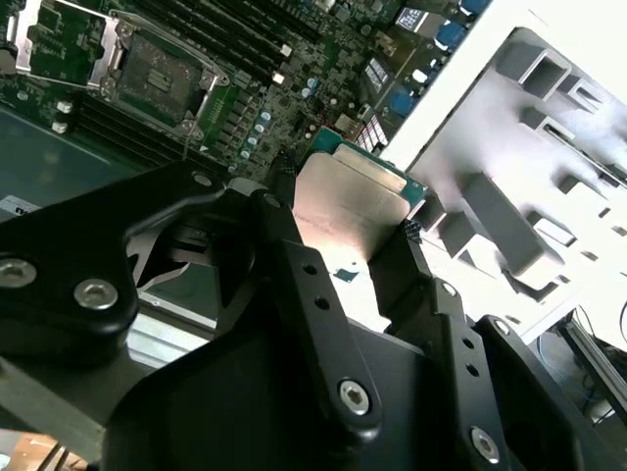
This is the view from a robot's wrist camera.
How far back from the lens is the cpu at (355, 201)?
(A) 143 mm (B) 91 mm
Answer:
A
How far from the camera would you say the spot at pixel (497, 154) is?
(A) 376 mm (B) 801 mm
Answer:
A
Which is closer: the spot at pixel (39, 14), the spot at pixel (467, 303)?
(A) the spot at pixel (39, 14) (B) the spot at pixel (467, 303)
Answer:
A
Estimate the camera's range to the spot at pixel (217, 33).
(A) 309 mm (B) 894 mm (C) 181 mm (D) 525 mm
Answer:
A
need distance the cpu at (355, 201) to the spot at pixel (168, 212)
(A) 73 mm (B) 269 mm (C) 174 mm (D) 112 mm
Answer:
A
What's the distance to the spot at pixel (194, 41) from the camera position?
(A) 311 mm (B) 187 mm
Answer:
A
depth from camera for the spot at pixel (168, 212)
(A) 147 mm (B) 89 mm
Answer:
B
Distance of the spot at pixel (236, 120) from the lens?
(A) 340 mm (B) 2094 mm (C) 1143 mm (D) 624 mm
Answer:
A
